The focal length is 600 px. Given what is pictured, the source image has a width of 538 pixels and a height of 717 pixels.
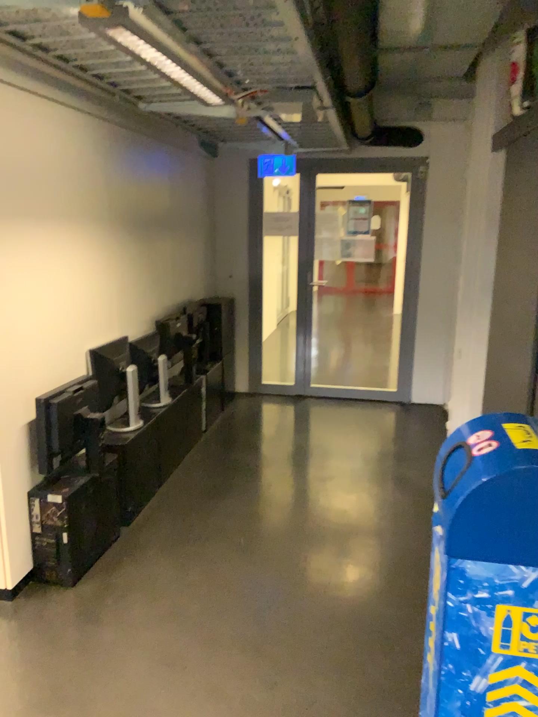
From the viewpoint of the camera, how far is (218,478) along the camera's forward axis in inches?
146

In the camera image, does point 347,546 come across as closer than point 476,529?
No

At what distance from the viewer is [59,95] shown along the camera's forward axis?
2.62 metres

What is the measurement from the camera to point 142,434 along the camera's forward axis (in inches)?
134

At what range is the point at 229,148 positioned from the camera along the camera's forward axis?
468cm

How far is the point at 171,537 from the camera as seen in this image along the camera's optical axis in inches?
119

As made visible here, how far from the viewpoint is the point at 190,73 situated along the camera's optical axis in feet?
7.07

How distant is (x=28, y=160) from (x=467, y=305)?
2628 millimetres

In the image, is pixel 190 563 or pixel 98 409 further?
pixel 98 409

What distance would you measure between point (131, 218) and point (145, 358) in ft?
2.72

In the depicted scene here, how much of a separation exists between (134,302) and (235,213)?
1.63 meters

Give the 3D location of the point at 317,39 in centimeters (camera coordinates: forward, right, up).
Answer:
(203, 17, 105)

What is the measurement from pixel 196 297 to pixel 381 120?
1.94 meters

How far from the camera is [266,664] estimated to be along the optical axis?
2186 mm

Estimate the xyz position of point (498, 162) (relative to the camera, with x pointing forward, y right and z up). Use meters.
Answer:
(3.36, 1.29, 1.05)

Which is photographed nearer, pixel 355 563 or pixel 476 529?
pixel 476 529

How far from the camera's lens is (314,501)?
3447 mm

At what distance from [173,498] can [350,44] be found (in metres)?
2.48

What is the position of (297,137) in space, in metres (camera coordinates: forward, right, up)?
(4.03, 0.20, 1.44)

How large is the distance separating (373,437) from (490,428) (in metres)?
3.00

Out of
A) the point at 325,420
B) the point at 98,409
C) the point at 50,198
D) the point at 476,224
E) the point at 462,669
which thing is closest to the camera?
the point at 462,669

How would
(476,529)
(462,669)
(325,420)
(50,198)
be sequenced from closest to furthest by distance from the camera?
(476,529), (462,669), (50,198), (325,420)

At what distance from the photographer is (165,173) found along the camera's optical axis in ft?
13.3
